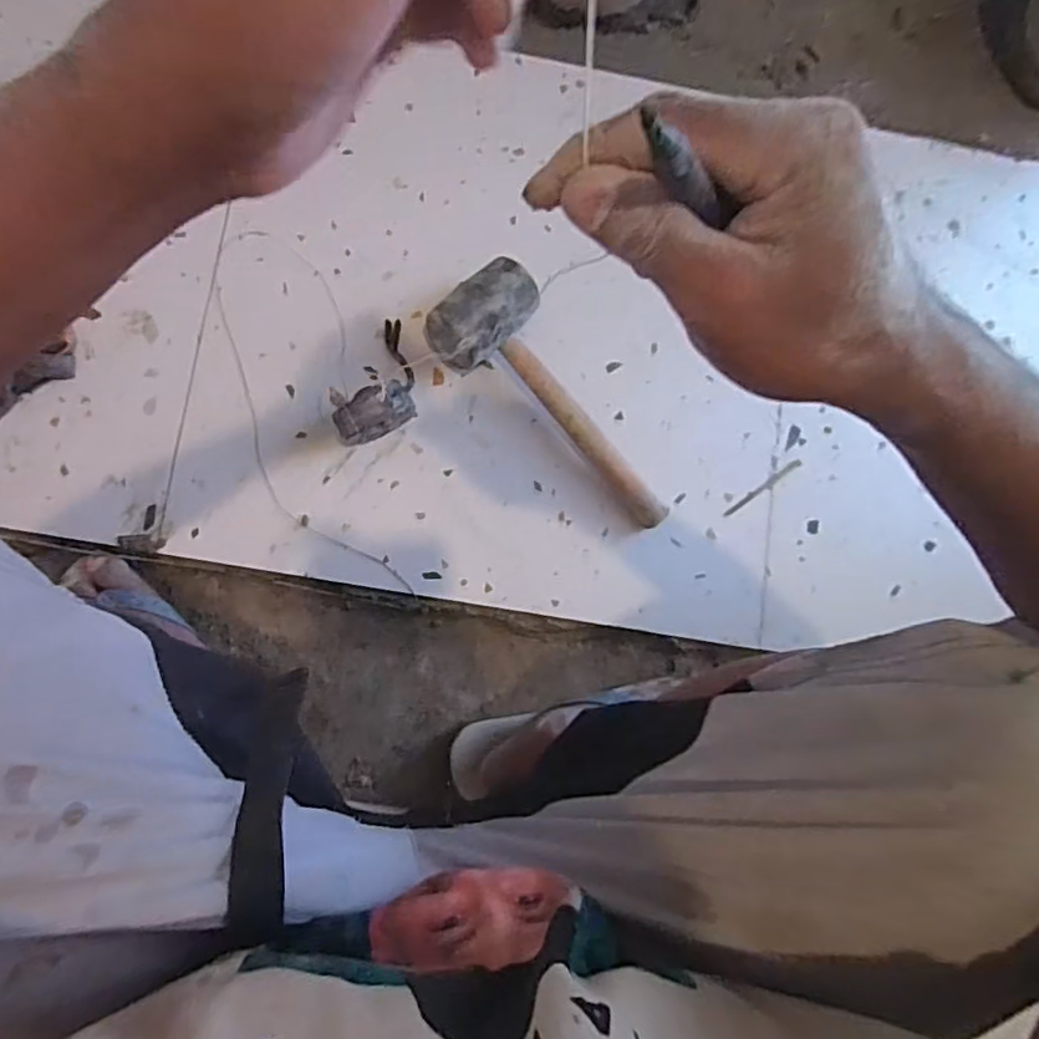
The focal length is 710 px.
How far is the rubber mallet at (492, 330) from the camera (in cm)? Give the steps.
Edges: (472, 273), (643, 528)
Physical size: about 30.0 cm
Size in pixels = sqrt((643 - 472)^2 + (528 - 273)^2) = 307 px
Distance = focal length * physical size / size in pixels = 710 * 30.0 / 307 = 69.4 cm
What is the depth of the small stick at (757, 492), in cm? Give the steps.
Edges: (726, 517), (800, 460)
Physical size: about 9.7 cm
Size in pixels = sqrt((800 - 726)^2 + (517 - 460)^2) = 93 px
Distance = focal length * physical size / size in pixels = 710 * 9.7 / 93 = 74.1 cm
